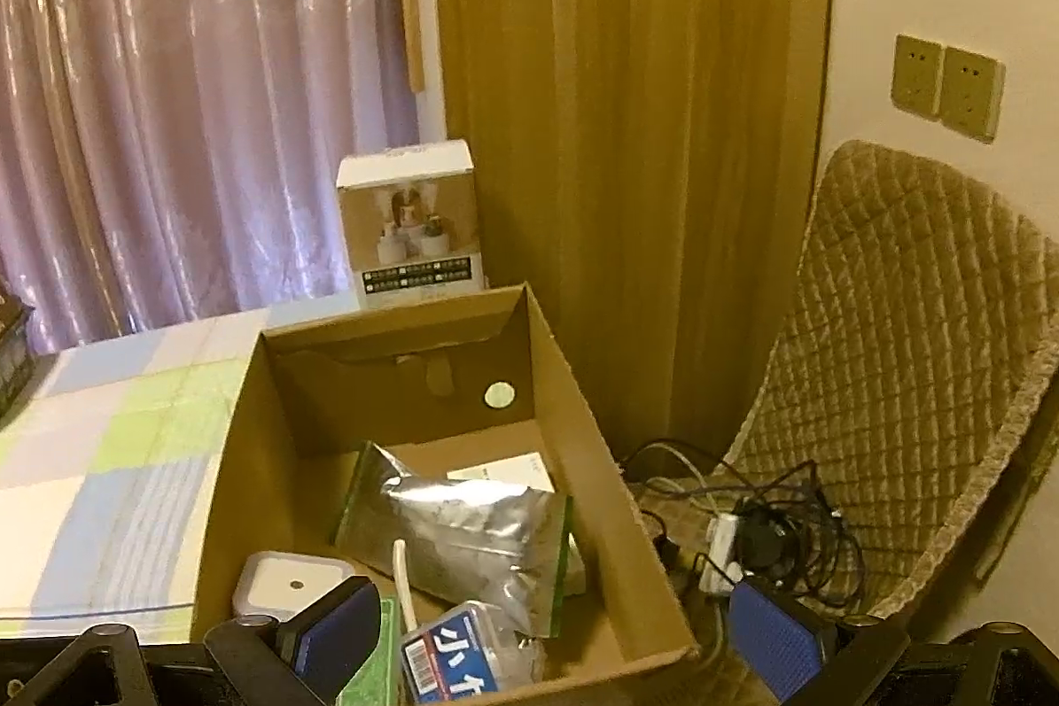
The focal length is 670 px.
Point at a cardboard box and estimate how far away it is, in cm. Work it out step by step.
Position in the image: (405, 203)
Edge pixels: (344, 233), (476, 216)
Size in pixels = sqrt((476 - 344)^2 + (233 - 216)^2) = 133 px
Actual size: about 12.7 cm
Distance from the camera = focal length * actual size / size in pixels = 670 * 12.7 / 133 = 64.0 cm
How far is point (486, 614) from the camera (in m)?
0.318
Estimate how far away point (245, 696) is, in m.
0.070
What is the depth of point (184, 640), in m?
0.398
